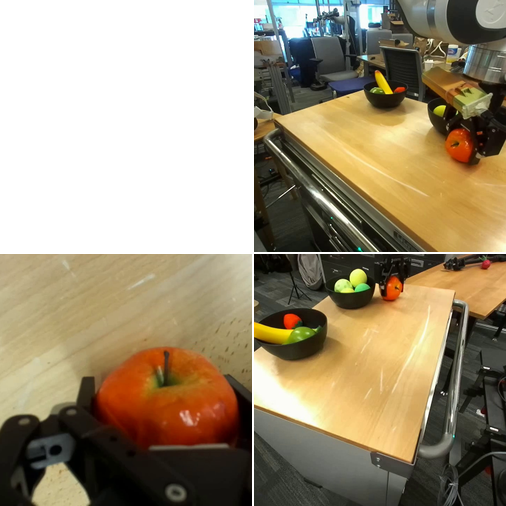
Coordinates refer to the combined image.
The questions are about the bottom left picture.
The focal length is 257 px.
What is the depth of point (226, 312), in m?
0.160
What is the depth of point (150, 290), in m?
0.153
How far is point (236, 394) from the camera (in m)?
0.133
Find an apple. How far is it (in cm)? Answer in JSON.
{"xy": [167, 404], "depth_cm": 11.1}
